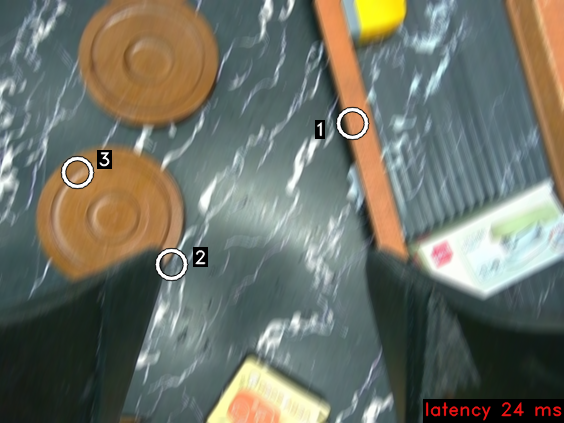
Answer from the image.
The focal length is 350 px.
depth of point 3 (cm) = 26
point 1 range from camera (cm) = 27
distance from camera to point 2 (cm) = 28
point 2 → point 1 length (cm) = 18
